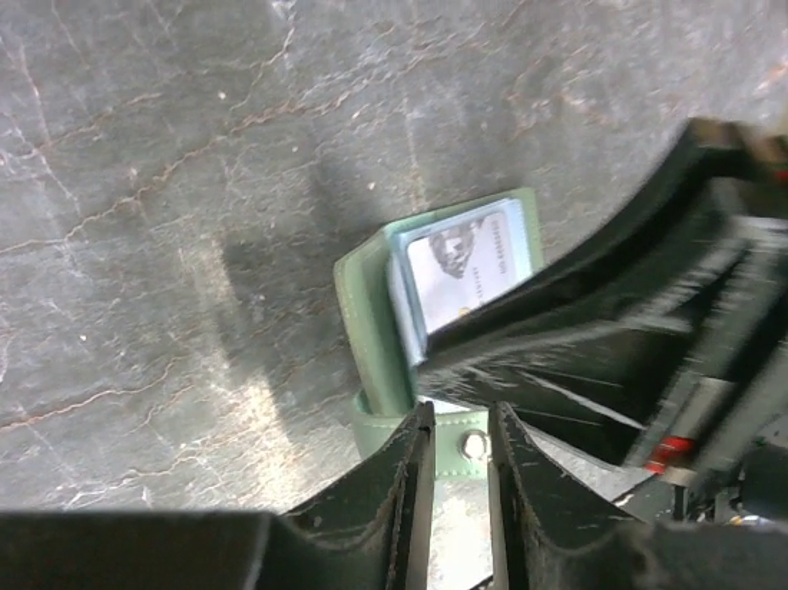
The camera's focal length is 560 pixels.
Question: Teleop check — nudging the hand 2 cm forward, would it still be short of the card holder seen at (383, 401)?
A) Yes
B) No
Answer: A

Question: Is the arm lined up on the card holder, give or take 5 cm?
A) Yes
B) No
Answer: B

